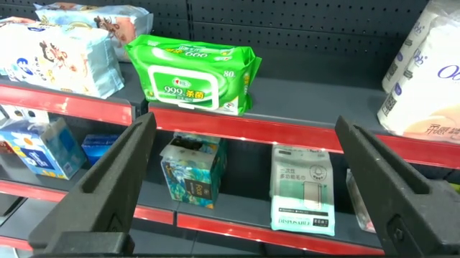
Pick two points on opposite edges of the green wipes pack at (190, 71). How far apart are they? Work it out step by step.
True size ≈ 10.7 cm
Edge pixels: (186, 107), (194, 42)
Size in pixels = √((194 − 186)² + (107 − 42)²) = 65 px
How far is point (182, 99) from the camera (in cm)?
38.8
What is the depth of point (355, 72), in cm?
52.1
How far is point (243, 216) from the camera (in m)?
0.74
